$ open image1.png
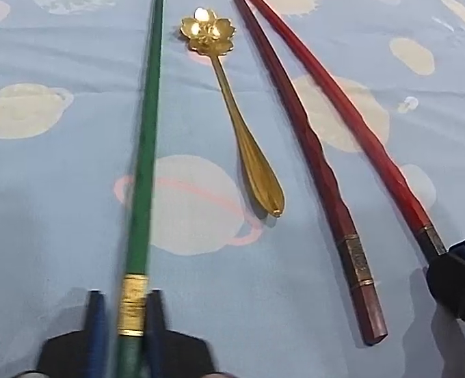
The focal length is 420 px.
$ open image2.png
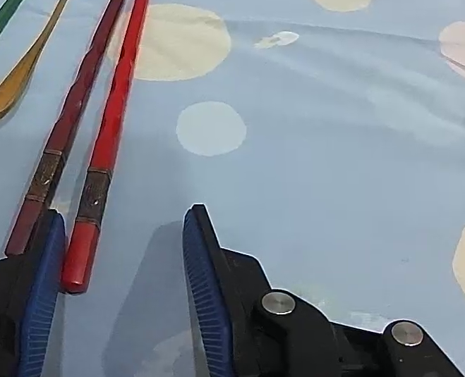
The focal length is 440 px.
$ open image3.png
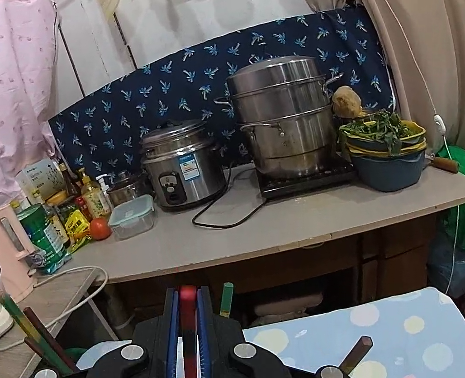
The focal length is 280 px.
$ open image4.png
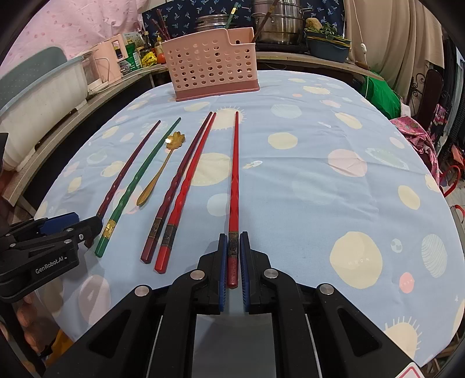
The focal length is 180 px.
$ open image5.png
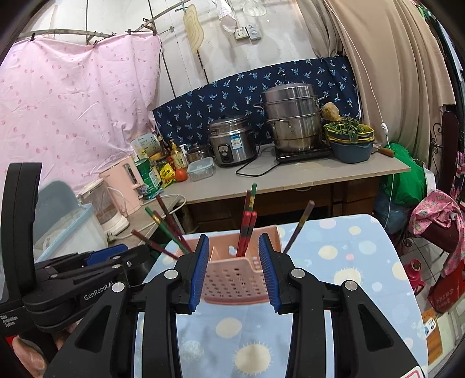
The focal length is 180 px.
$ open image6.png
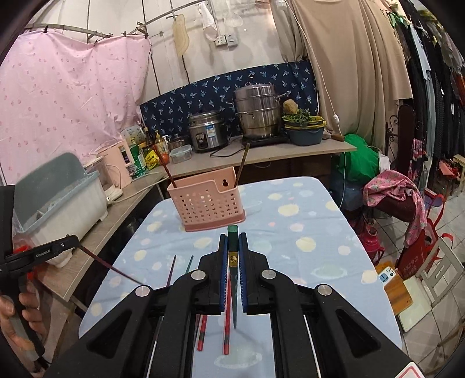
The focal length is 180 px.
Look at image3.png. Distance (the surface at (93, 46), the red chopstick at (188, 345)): 52.7 inches
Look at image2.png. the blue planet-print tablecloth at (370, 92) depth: 6.6 inches
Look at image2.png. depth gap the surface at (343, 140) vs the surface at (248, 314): 2.7 inches
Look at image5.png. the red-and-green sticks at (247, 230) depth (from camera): 9.1 inches
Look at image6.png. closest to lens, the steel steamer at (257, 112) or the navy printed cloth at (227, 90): The steel steamer
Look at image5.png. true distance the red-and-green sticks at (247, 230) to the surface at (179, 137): 48.7 inches
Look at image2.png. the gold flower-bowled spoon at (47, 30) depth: 6.9 inches
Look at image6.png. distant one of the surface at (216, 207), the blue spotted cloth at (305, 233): The surface at (216, 207)
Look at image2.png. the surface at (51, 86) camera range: 6.2 inches
